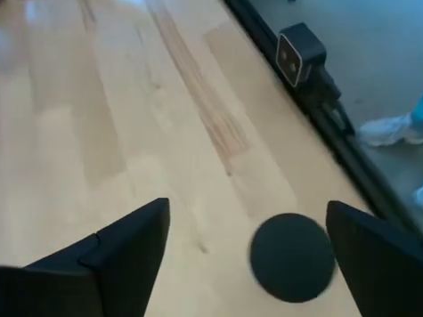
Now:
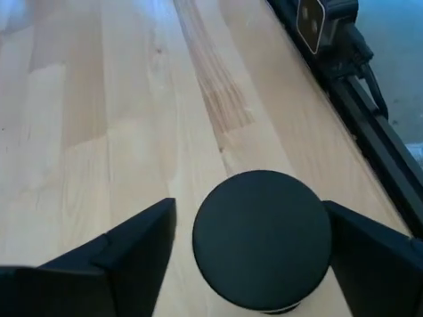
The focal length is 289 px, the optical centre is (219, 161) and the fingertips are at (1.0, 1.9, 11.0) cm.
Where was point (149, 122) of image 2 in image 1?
[163, 156]
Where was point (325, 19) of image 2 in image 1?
[302, 65]
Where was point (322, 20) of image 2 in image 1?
[300, 66]
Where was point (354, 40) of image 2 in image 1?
[326, 82]
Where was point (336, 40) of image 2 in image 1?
[310, 77]
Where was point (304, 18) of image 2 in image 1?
[283, 58]
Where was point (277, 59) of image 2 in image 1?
[262, 88]
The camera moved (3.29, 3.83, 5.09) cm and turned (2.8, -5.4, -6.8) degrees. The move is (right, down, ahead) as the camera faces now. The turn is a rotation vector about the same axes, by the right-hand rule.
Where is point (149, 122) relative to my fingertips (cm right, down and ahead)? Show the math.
Match in image 1: (163, 156)
Lens distortion: small
Corrected for the turn = (163, 156) rotated by (-2.8, 5.4, 6.8) degrees = (191, 165)
Parallax in y = 165 - 122 = 43 px
Pixels from centre = 165 - 161 = 4 px
Depth = (focal length × move down - pixels from centre × move ahead) / parallax = (289 × 3.83 - 4 × 5.09) / 43 = (1106.87 - 20.36) / 43 = 1086.51 / 43 = 25.3 cm
Right of the camera = (x - centre x) × depth / focal length = (149 - 219) × 25.3 / 289 = -6.1 cm
Down from the camera = (y - centre y) × depth / focal length = (122 - 161) × 25.3 / 289 = -3.4 cm
Offset = (right, down, depth) - fingertips = (-6.1, -3.4, 25.3) - (1.0, 1.9, 11.0) = (-7.1, -5.3, 14.3) cm
Is that point where the fingertips would close? no
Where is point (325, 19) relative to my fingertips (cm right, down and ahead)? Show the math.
Match in image 1: (302, 65)
Lens distortion: small
Corrected for the turn = (302, 65) rotated by (-2.8, 5.4, 6.8) degrees = (341, 90)
Parallax in y = 90 - 19 = 71 px
Pixels from centre = 90 - 161 = -71 px
Depth = (focal length × move down - pixels from centre × move ahead) / parallax = (289 × 3.83 - (-71) × 5.09) / 71 = (1106.87 - (-361.39)) / 71 = 1468.26 / 71 = 20.7 cm
Right of the camera = (x - centre x) × depth / focal length = (325 - 219) × 20.7 / 289 = 7.6 cm
Down from the camera = (y - centre y) × depth / focal length = (19 - 161) × 20.7 / 289 = -10.2 cm
Offset = (right, down, depth) - fingertips = (7.6, -10.2, 20.7) - (1.0, 1.9, 11.0) = (6.6, -12.1, 9.7) cm
Is that point where the fingertips would close? no
